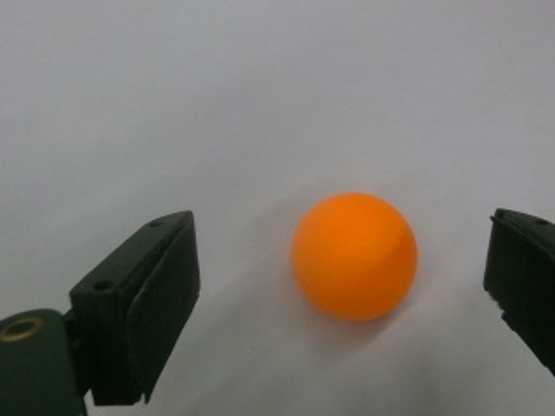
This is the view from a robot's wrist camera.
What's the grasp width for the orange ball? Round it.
Roughly 4 cm
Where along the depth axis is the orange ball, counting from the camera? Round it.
Roughly 11 cm
